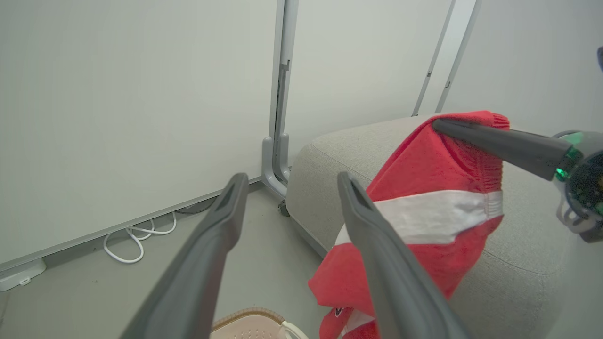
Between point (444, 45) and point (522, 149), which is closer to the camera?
point (522, 149)

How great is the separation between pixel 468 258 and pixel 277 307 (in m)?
0.517

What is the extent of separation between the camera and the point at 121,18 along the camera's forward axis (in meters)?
0.445

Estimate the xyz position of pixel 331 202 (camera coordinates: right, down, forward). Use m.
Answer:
(0.068, 0.091, 0.522)

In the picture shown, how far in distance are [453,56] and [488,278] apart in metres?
1.423

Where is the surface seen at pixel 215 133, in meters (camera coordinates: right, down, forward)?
(-0.264, -0.087, 0.698)

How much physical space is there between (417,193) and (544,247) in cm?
32.6

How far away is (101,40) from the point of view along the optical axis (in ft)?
1.441

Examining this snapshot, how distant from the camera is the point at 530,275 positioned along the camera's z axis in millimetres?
299

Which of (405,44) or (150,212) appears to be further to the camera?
(405,44)

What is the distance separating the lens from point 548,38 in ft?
3.175

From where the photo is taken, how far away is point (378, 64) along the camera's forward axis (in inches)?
42.20

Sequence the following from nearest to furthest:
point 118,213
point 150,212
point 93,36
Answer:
point 93,36, point 118,213, point 150,212

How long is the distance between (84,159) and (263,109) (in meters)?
0.488

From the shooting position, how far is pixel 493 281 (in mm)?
311

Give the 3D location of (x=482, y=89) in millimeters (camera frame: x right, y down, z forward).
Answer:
(997, -406, 1239)

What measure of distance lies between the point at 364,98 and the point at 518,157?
1042 millimetres

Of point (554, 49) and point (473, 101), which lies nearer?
point (554, 49)

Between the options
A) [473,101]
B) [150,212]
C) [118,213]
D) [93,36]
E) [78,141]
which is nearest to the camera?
[93,36]

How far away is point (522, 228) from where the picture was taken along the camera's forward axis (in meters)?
0.348

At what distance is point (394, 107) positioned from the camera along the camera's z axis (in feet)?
4.422

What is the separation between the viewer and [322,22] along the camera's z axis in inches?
30.38

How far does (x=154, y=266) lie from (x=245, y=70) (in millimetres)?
604
